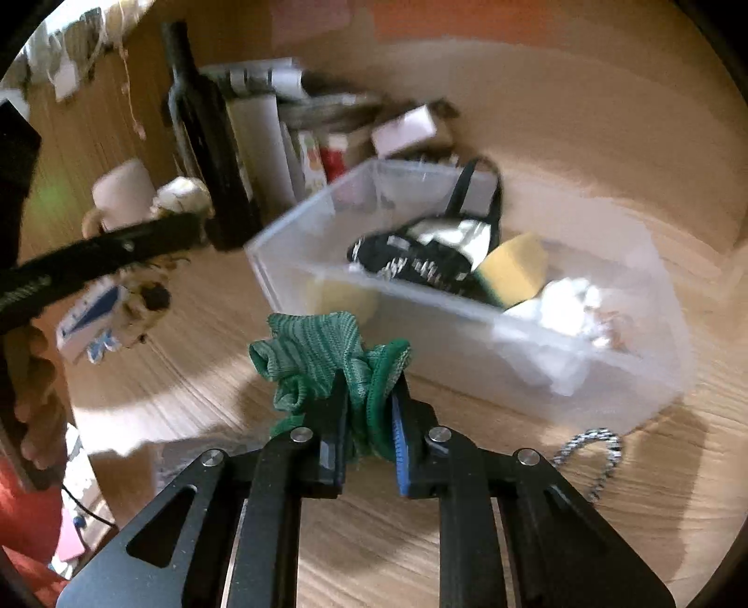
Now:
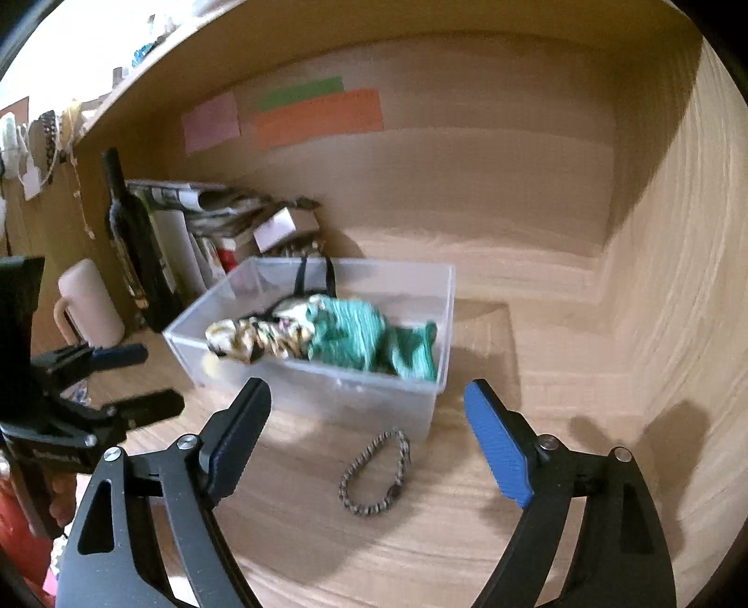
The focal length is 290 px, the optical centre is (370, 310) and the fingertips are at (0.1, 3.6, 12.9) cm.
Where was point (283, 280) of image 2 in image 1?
[407, 197]
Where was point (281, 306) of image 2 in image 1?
[418, 228]
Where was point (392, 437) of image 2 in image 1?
[600, 439]
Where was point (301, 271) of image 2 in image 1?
[463, 186]
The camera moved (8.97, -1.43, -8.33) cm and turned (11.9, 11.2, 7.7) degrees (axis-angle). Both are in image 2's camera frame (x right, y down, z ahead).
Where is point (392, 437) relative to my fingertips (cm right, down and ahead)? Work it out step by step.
Match in image 1: (600, 439)
Lens distortion: too large to triangulate
Depth ≈ 20.2 cm
Right of the camera ≈ 1.7 cm
Down from the camera ≈ 9.5 cm
From the fingertips = (right, down, depth) - fingertips = (1.7, 9.5, 20.2) - (0.1, 3.6, 12.9) = (1.6, 5.9, 7.3) cm
Between the fingers? no
